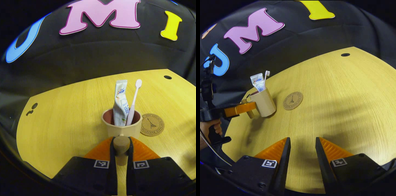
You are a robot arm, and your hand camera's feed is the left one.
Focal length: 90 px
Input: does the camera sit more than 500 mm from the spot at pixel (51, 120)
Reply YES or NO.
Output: NO
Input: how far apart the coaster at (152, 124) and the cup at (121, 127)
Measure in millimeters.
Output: 162 mm
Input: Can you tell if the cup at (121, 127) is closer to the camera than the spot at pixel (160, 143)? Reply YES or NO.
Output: YES
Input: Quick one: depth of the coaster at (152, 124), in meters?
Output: 0.212 m
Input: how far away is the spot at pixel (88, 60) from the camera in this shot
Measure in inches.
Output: 16.0 in
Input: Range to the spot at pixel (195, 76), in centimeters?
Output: 35.9 cm
